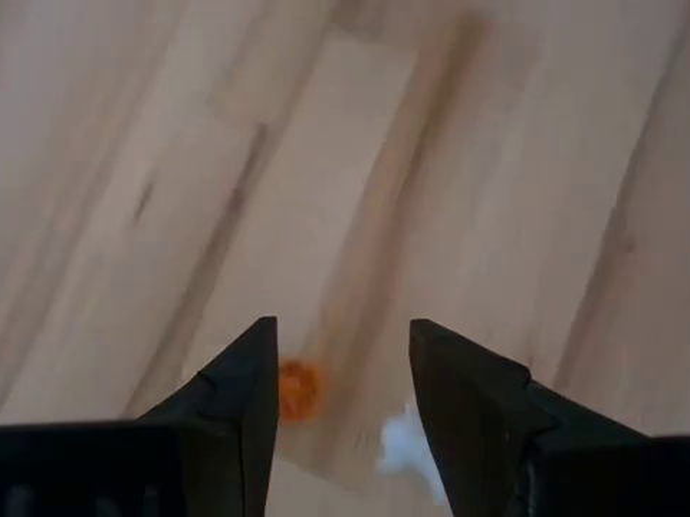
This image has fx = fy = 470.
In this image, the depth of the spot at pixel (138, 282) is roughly 19.9 cm.
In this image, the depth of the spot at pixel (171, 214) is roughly 20.3 cm.
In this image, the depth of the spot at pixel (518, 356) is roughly 18.1 cm.
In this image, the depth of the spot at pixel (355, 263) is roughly 19.2 cm.
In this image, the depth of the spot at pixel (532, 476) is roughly 6.3 cm.
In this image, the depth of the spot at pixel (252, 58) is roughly 21.2 cm.
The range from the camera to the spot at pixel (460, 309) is 18.6 cm.
